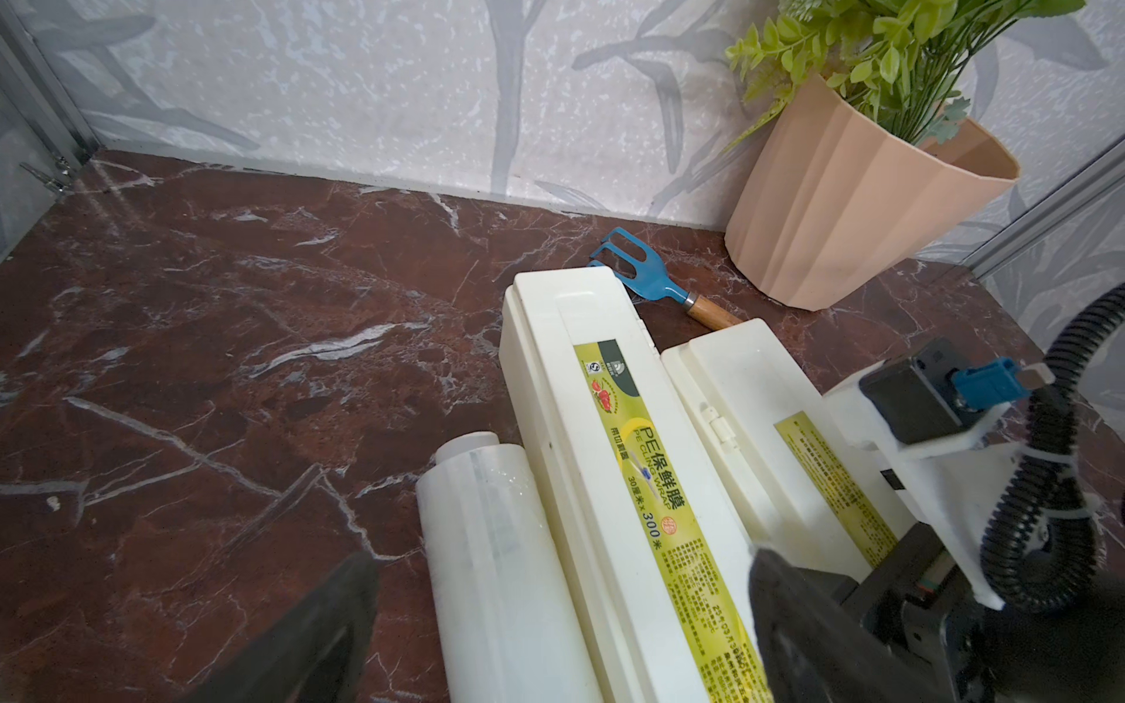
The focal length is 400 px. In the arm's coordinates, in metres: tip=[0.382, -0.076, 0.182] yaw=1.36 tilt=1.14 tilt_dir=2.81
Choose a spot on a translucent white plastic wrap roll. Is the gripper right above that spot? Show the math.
Translucent white plastic wrap roll: pixel (513, 648)
Going straight down, the gripper lands at: (499, 620)
Error right in the picture ≈ 0.007 m
Error up in the picture ≈ -0.010 m
Picture right, in the arm's axes = (cos(yaw), sin(yaw)) = (cos(1.36), sin(1.36)) = (0.209, 0.978)
Picture up, in the arm's axes = (-sin(yaw), cos(yaw)) = (-0.978, 0.209)
Move = error right × picture right + error up × picture up = 0.007 × (0.209, 0.978) + (-0.010) × (-0.978, 0.209) = (0.011, 0.005) m
Goal = tip + move = (0.382, -0.076) + (0.011, 0.005) = (0.393, -0.071) m
Length of the move = √(0.011² + 0.005²) = 0.012 m
Lined up (within 0.02 m)? 0.012 < 0.02, so yes
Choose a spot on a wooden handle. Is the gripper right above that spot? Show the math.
Wooden handle: pixel (705, 311)
Going straight down, the gripper lands at: (499, 620)
Error right in the picture ≈ 0.187 m
Error up in the picture ≈ 0.251 m
Picture right, in the arm's axes = (cos(yaw), sin(yaw)) = (cos(1.36), sin(1.36)) = (0.209, 0.978)
Picture up, in the arm's axes = (-sin(yaw), cos(yaw)) = (-0.978, 0.209)
Move = error right × picture right + error up × picture up = 0.187 × (0.209, 0.978) + 0.251 × (-0.978, 0.209) = (-0.206, 0.235) m
Goal = tip + move = (0.382, -0.076) + (-0.206, 0.235) = (0.176, 0.159) m
Length of the move = √((-0.206)² + 0.235²) = 0.313 m
Lined up (within 0.02 m)? 0.313 ≥ 0.02, so no
